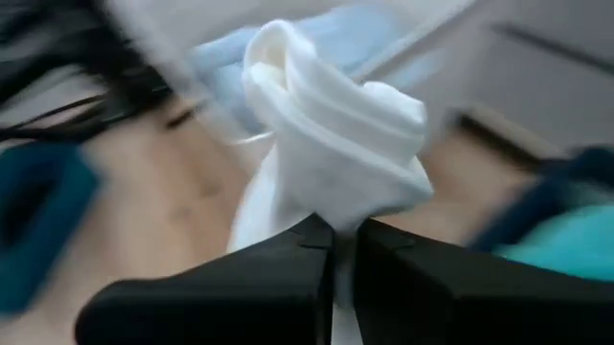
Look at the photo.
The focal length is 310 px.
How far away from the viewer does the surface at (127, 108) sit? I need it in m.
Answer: 0.614 metres
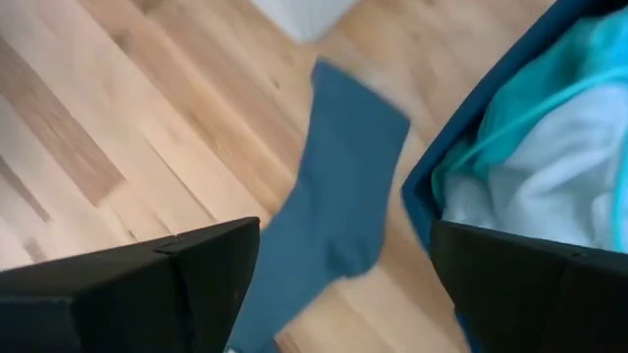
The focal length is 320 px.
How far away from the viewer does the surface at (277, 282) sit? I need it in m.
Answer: 0.311 metres
